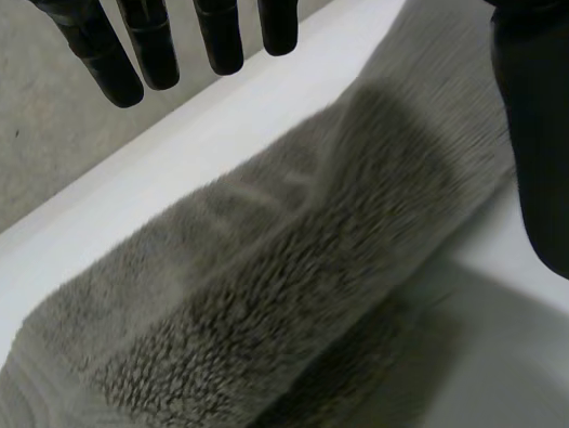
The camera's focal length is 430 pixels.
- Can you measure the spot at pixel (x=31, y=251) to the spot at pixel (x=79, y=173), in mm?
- Around 204 mm
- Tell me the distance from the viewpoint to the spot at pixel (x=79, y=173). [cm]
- Around 65 cm
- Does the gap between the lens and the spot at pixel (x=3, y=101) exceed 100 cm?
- No
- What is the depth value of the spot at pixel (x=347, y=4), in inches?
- Around 27 in
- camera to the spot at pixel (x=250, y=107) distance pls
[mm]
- Around 529 mm
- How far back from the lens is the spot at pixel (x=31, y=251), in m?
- Around 0.47 m
